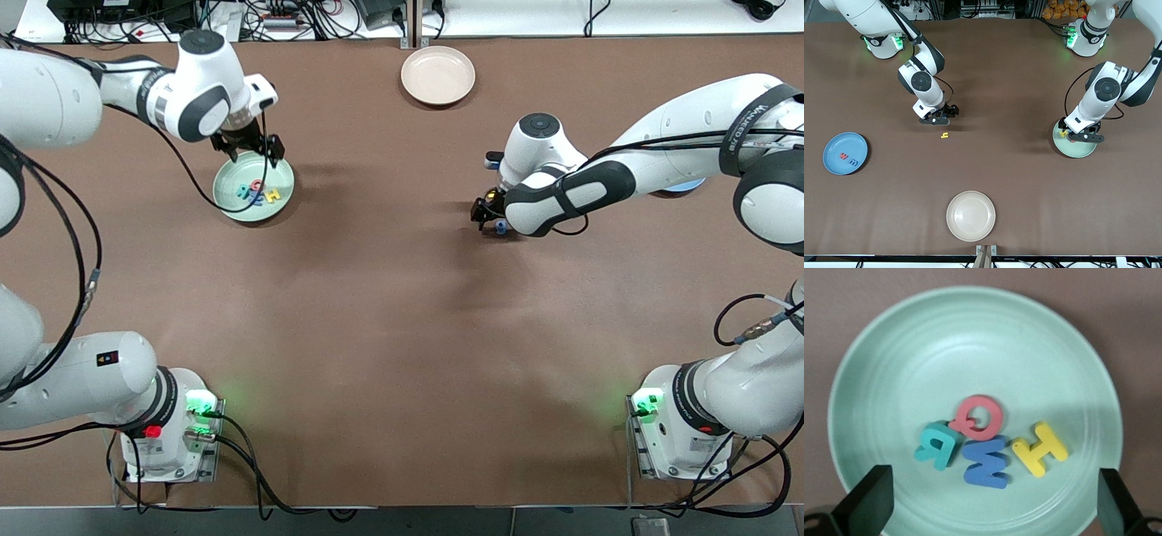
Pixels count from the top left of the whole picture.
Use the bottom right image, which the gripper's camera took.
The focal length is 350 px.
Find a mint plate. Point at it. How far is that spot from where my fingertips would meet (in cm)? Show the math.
Where the fingertips would meet: pixel (996, 485), depth ≈ 16.4 cm
Mint plate: pixel (871, 368), depth ≈ 24.8 cm
Ahead = object depth − fingertip depth = 24.8 − 16.4 = 8.4 cm
Right of the fingertips ≈ -9.4 cm
Down from the fingertips ≈ -5.2 cm
Total distance = √(ahead² + right² + down²) = √(8.4² + (-9.4)² + (-5.2)²) = 13.6 cm
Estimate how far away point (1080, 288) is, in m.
0.239
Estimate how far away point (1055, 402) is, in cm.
24.8
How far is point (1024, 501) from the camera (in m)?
0.260
